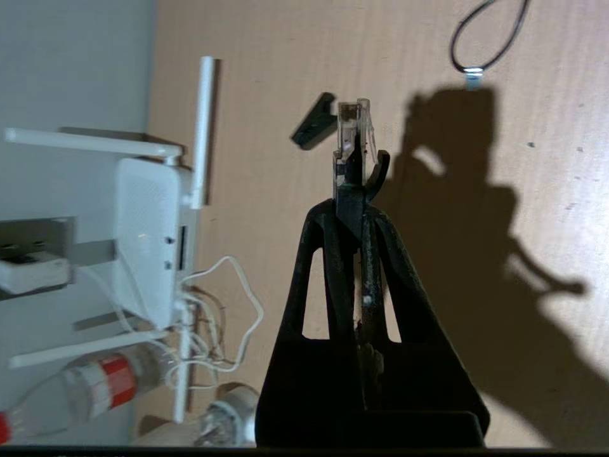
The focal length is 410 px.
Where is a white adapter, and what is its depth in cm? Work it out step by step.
Location: (24, 273)
Edges: (26, 254), (32, 290)
Size in the image = sqrt((32 - 26)^2 + (290 - 254)^2) = 36 px
Real size ≈ 4.1 cm
Depth = focal length * real size / size in the image = 410 * 4.1 / 36 = 46.7 cm
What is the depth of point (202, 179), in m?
0.488
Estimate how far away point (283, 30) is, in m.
0.421
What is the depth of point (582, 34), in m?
0.284
